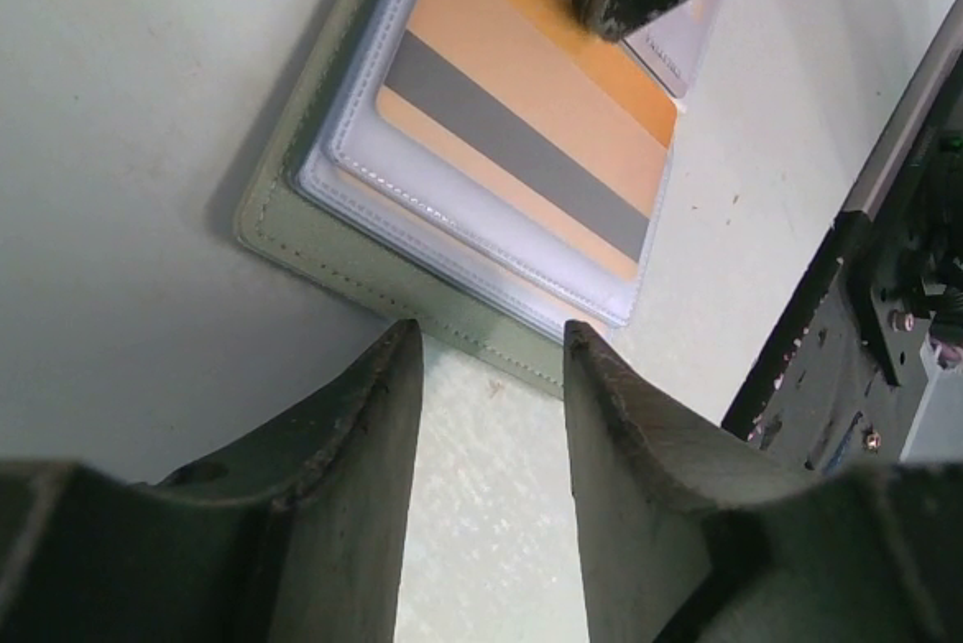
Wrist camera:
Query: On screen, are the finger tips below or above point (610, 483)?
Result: The finger tips appear above point (610, 483) in the 2D image.
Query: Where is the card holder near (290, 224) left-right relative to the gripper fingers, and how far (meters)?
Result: About 0.037 meters left, I think.
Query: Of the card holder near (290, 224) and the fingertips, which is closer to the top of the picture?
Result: The card holder near (290, 224) is nearer the top of the picture than the fingertips.
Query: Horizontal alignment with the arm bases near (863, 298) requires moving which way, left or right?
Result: Looks like right.
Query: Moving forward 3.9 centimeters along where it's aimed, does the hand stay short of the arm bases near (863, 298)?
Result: yep
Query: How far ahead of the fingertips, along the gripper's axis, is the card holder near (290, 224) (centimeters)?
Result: 0.7 centimeters.
